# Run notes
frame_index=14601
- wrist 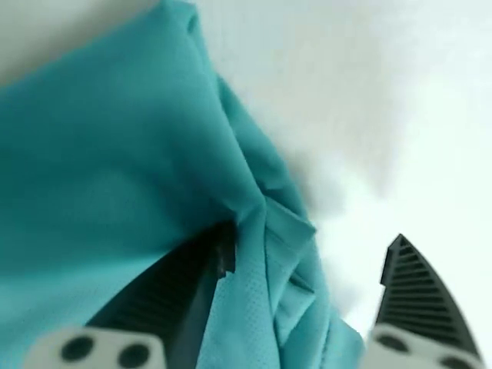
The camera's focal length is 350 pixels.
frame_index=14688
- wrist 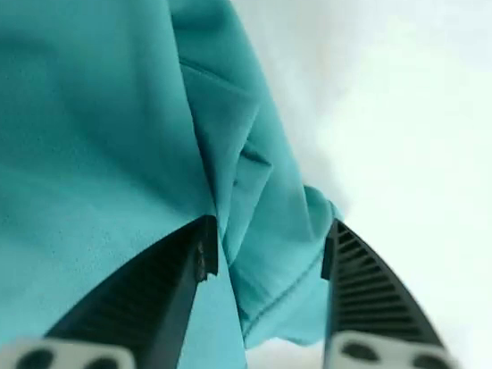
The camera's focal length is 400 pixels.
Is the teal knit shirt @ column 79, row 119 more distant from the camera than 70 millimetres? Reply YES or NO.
YES
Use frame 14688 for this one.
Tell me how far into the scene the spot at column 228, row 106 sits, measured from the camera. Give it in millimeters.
about 132 millimetres
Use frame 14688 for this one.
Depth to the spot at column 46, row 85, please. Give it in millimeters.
about 128 millimetres
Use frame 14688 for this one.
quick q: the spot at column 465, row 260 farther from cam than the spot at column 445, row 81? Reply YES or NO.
YES
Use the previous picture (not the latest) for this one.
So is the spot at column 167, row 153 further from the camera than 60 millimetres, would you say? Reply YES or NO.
YES
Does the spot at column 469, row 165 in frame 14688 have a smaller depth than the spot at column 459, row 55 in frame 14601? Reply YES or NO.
NO
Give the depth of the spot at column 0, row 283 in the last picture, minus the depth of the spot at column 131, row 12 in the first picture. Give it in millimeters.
37 millimetres
